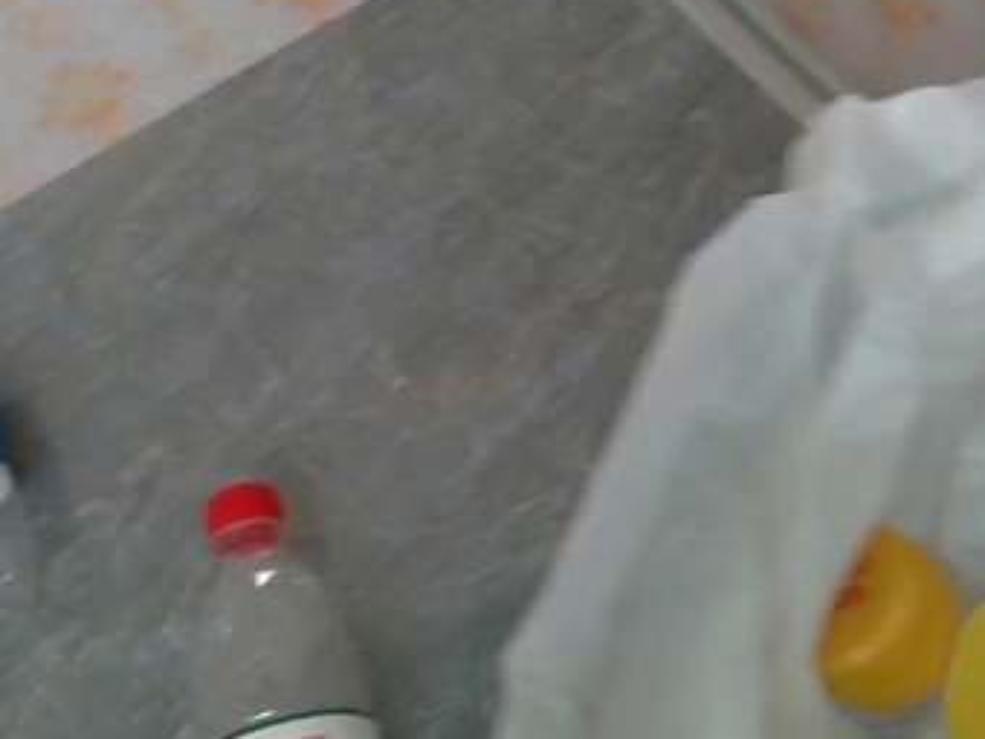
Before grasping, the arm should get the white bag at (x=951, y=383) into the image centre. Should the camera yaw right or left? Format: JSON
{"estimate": "right"}

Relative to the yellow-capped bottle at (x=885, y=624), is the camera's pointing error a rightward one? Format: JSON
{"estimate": "no"}

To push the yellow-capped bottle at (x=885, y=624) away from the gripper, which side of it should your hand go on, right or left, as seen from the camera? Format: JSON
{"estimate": "left"}

